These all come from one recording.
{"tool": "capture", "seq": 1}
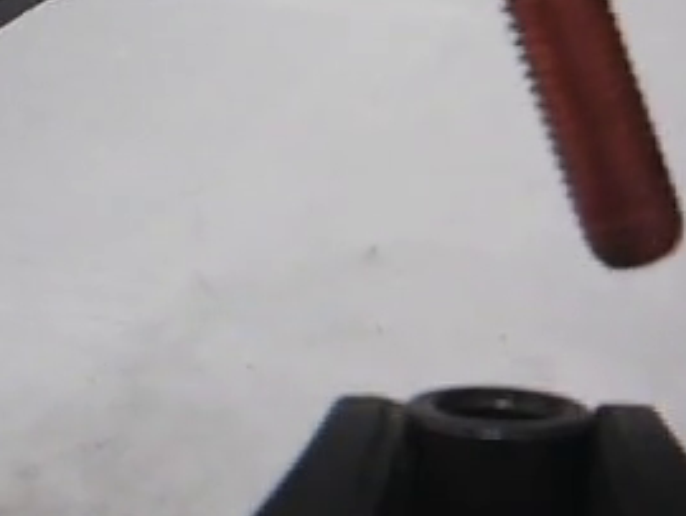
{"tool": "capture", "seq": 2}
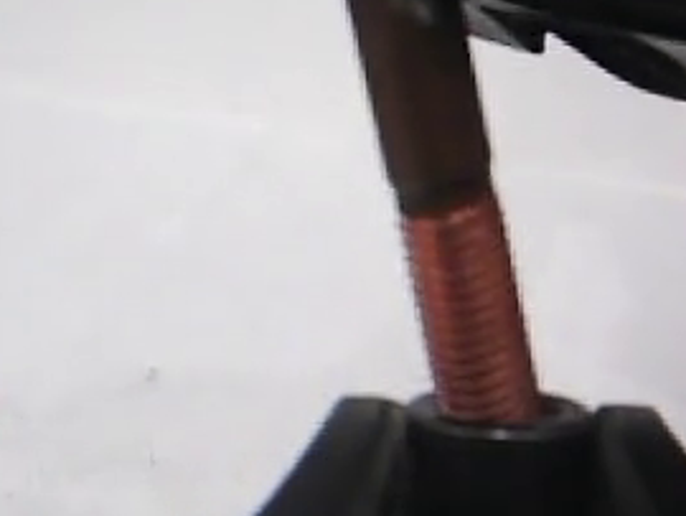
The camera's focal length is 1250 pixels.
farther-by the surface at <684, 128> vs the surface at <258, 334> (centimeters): 16.7
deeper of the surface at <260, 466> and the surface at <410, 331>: surface at <410, 331>
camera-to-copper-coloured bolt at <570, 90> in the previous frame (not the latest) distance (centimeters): 10.9
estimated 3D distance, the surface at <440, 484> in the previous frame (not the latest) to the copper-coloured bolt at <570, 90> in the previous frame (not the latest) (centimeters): 3.6
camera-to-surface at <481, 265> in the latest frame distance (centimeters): 10.4
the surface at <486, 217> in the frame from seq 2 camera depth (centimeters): 10.4
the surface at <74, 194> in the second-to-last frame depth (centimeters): 59.0
